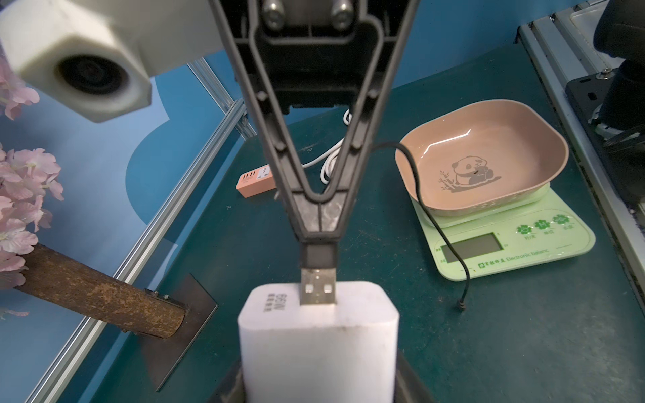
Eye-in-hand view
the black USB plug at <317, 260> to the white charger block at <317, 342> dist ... 2 centimeters
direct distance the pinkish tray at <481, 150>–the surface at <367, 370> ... 31 centimeters
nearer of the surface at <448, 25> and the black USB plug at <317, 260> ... the black USB plug at <317, 260>
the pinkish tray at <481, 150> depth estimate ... 28 centimeters
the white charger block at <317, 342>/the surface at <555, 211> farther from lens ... the surface at <555, 211>
